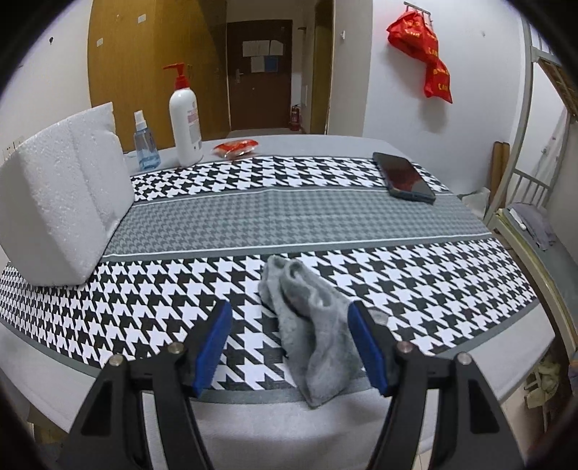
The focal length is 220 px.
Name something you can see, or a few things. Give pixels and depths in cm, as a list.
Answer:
- grey sock [311, 325]: 13.6 cm
- houndstooth cloth [325, 173]: 32.7 cm

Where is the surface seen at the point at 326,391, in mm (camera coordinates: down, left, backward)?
(82, -21, -105)

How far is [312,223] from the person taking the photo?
0.23 metres

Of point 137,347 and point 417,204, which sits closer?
point 137,347

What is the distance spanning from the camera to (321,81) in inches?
81.00

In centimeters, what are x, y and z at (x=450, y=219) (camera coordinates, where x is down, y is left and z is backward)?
(-3.8, -22.7, -25.0)

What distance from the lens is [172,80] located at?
109.4 cm

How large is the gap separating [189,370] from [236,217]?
192 millimetres

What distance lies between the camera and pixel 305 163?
35.7cm

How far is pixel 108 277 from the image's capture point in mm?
170

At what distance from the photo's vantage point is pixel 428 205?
10.73 inches

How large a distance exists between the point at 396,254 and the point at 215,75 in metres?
3.09

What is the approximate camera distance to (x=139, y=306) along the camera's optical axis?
0.492ft

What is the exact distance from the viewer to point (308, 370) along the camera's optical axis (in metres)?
0.11

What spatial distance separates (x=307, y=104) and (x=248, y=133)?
3.606 feet

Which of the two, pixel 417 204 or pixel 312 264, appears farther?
pixel 417 204

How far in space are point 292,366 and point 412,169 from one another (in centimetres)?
37.8

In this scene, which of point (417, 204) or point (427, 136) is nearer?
point (417, 204)
